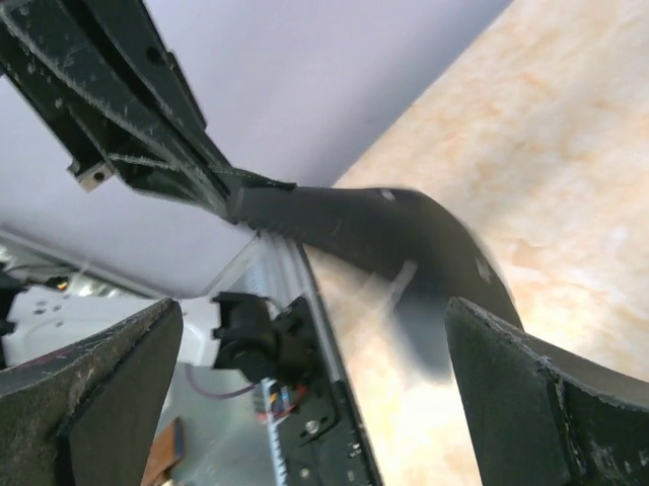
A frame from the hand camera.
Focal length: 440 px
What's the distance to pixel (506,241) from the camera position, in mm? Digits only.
446
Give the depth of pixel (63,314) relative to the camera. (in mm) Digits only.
425
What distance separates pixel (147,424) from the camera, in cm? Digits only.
11.8
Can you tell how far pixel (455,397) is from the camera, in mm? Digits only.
416
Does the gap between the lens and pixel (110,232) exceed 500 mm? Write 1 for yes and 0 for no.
1
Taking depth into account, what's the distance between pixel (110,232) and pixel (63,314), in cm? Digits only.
34.4
